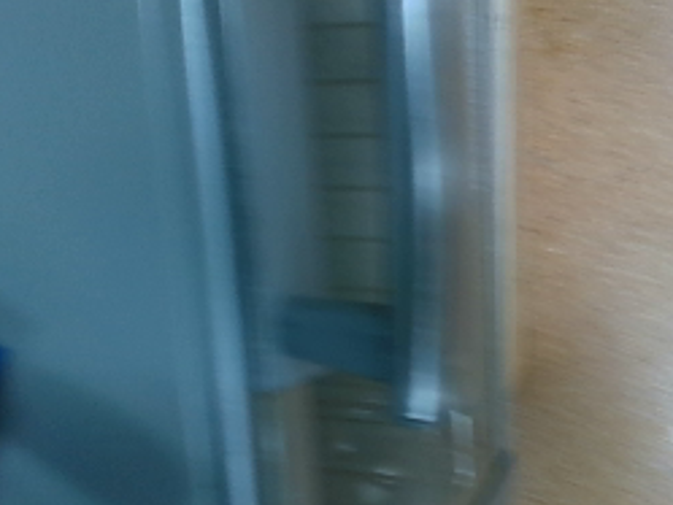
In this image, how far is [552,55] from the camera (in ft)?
1.277

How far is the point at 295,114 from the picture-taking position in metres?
0.193

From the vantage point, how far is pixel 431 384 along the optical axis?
0.542 feet

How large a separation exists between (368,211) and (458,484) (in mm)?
103

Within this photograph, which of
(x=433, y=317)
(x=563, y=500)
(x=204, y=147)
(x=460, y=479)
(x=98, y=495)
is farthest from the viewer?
(x=563, y=500)

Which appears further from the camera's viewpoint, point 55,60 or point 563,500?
point 563,500

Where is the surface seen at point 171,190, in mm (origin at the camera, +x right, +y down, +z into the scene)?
(-37, -14, 186)

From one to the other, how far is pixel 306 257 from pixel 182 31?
0.057 metres

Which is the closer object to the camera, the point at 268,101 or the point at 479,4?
the point at 268,101

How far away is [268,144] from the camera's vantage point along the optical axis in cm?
18.8

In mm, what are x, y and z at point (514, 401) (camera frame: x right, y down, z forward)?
(91, 76, 417)

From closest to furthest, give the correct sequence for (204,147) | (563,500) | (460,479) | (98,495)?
1. (204,147)
2. (98,495)
3. (460,479)
4. (563,500)

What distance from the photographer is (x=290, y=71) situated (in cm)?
19.2

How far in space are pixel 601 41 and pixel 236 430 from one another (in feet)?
0.903

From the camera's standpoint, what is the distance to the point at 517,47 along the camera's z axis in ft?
1.274

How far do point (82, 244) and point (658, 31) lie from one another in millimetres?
287

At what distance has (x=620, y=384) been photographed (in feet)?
1.307

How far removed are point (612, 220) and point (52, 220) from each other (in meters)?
0.276

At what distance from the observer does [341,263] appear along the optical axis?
11.87 inches

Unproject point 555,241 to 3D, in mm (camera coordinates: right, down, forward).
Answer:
(107, -5, 400)

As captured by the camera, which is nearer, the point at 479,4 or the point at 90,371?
the point at 90,371

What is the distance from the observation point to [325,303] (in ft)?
0.618

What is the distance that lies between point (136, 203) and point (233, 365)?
0.043 metres
